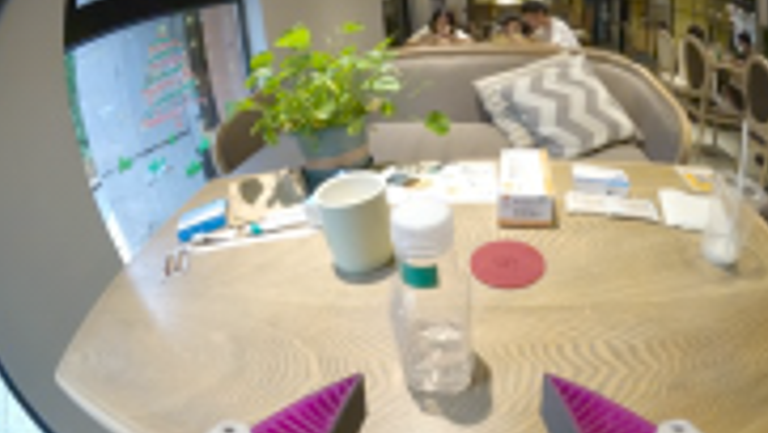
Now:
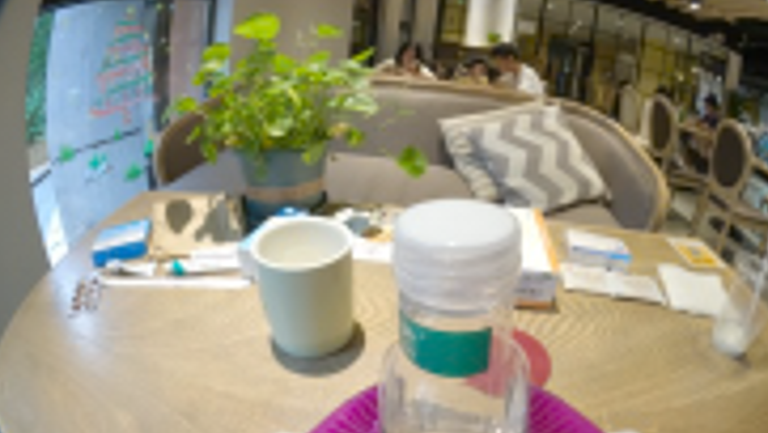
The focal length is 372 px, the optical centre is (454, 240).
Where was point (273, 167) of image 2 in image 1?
[324, 142]
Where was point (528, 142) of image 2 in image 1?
[557, 92]
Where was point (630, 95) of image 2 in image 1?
[663, 37]
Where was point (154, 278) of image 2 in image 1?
[237, 239]
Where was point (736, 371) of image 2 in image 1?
[723, 278]
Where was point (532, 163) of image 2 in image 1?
[562, 111]
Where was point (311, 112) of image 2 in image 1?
[349, 95]
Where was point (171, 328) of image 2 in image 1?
[256, 271]
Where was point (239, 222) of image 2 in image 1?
[302, 188]
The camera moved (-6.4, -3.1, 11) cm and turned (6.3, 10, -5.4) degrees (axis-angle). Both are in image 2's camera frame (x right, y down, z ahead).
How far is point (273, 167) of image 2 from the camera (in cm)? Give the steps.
Match in image 1: (324, 142)
Lens distortion: too large to triangulate
Estimated depth ~ 43.8 cm
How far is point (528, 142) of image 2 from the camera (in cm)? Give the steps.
Match in image 1: (557, 92)
Lens distortion: too large to triangulate
Estimated depth ~ 122.5 cm
